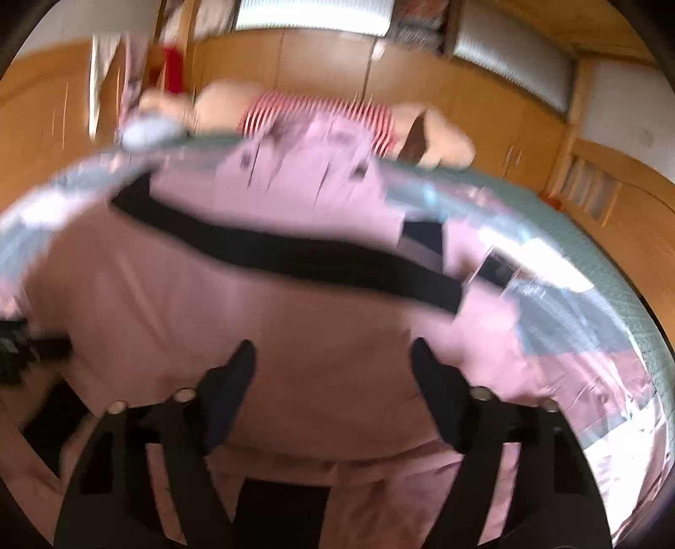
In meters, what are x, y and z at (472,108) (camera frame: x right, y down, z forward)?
(0.642, -0.782, 0.898)

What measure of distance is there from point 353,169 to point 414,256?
0.638 feet

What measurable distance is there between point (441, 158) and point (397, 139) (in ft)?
0.562

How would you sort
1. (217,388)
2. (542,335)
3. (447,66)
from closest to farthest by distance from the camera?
(217,388)
(542,335)
(447,66)

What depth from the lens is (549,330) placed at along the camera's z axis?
9.77 inches

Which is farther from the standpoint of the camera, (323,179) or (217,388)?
(323,179)

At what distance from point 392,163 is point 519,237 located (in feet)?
1.460

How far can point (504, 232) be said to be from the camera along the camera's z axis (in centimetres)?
46.1

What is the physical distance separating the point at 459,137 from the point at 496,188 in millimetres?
237

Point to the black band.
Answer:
[295,257]

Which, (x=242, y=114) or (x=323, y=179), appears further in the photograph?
(x=242, y=114)

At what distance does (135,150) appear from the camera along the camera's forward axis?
0.601 m

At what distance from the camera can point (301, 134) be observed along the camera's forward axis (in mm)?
489

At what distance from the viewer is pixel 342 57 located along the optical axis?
810mm

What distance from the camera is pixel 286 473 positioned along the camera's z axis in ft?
0.319

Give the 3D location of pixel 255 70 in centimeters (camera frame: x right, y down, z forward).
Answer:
(-34.6, -91.0, 84.7)

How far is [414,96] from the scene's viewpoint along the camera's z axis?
2.970ft

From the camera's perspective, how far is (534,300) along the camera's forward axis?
29.1cm
